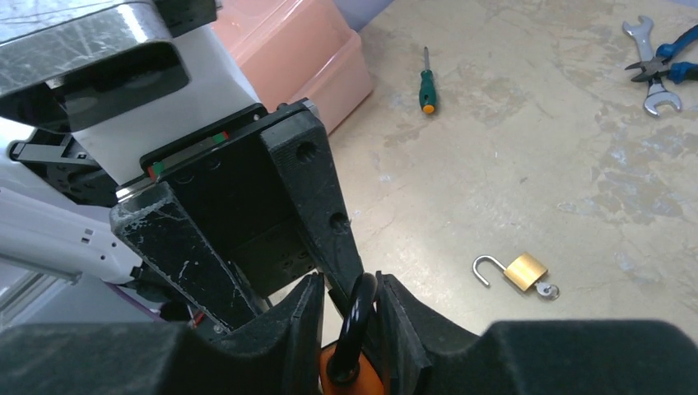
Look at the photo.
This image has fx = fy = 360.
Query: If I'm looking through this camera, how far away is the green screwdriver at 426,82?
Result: I'd estimate 56.9 centimetres.
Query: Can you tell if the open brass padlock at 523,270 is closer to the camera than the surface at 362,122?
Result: yes
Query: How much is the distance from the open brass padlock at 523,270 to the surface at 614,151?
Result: Around 18.9 centimetres, point to point.
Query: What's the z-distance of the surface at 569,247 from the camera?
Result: It's 40.2 centimetres away.
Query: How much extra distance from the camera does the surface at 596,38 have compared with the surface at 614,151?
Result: 8.2 centimetres.
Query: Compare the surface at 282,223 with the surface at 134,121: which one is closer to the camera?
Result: Pretty sure it's the surface at 134,121.
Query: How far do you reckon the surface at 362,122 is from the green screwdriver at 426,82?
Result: Estimated: 12.4 centimetres.
